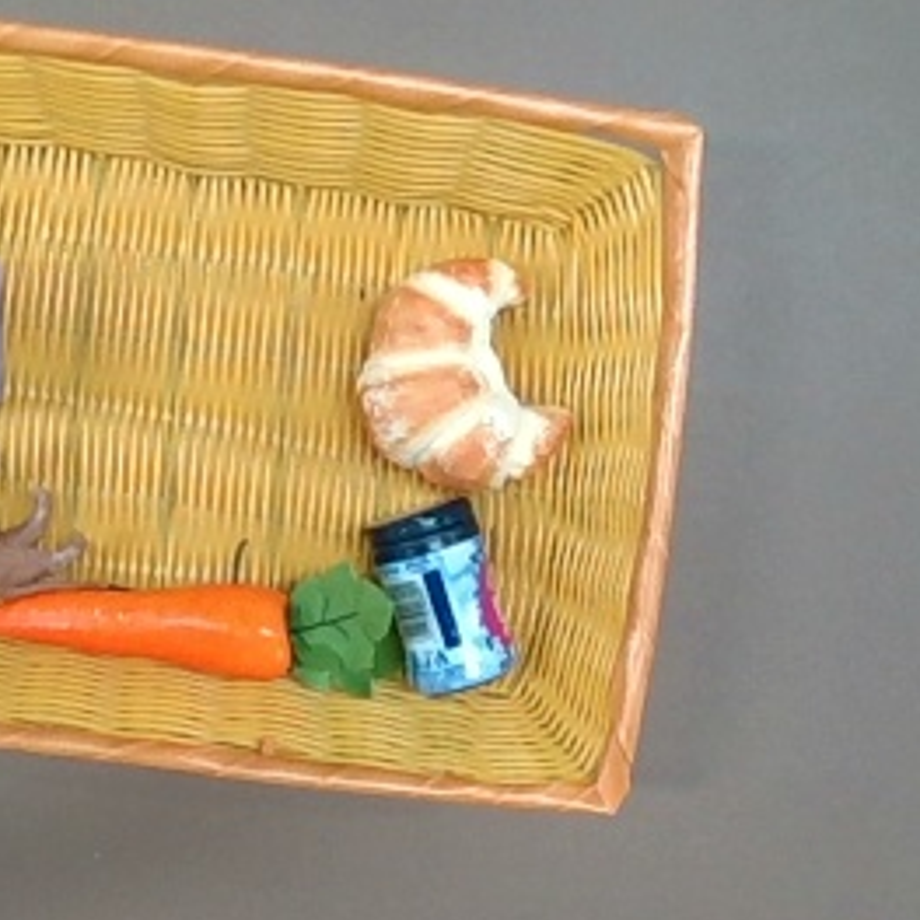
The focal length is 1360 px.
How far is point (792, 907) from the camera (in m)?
0.638
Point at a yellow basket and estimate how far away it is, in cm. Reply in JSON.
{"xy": [197, 215], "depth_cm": 58.9}
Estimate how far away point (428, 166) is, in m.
0.565
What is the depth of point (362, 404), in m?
0.579
